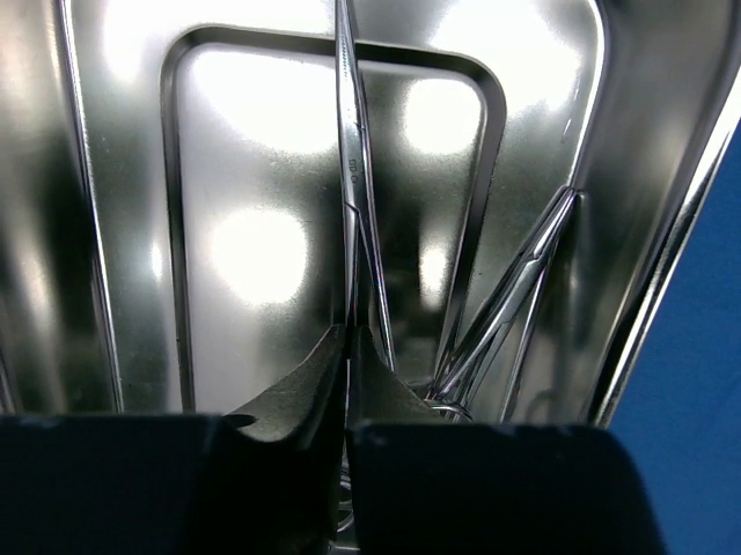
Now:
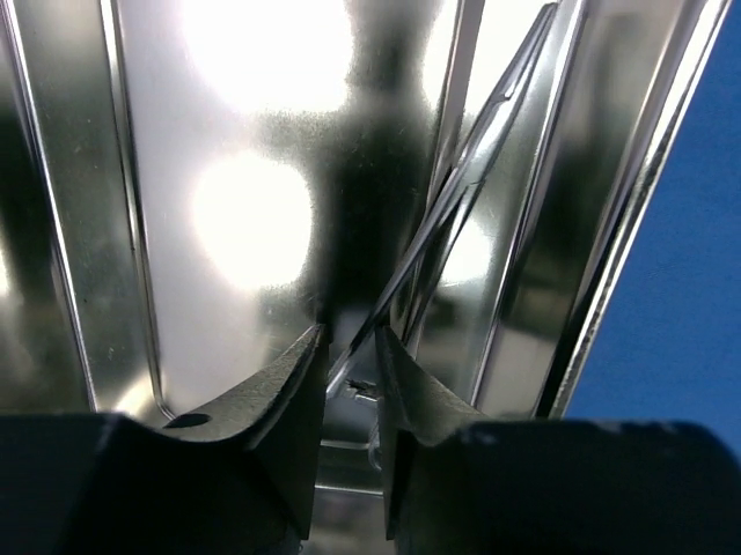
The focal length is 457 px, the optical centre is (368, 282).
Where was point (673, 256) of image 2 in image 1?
[662, 340]
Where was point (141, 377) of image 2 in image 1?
hidden
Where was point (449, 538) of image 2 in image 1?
on the gripper
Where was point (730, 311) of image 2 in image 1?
[712, 385]
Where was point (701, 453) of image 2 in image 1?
on the gripper
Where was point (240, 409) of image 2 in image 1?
on the gripper
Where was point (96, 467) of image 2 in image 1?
on the gripper
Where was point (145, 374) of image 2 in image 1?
hidden
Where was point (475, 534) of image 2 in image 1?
on the gripper
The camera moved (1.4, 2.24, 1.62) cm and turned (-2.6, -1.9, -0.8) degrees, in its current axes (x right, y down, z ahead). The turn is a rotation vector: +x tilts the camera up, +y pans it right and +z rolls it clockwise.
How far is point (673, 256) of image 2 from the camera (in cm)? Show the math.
In image 1: (662, 340)
Lens distortion: small
Corrected for the turn = (662, 340) rotated by (2.6, 1.9, 0.8) degrees = (682, 324)
Shift in y = 324 - 256 = 68 px
Pixels from centre = 324 - 282 = 42 px
Depth = (focal length * move down - pixels from centre * move ahead) / shift = (457 * 2.24 - 42 * 1.62) / 68 = (1023.68 - 68.04) / 68 = 955.64 / 68 = 14.1 cm
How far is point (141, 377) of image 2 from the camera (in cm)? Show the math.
In image 1: hidden, so can't triangulate
Depth by eye ≈ 16.5 cm
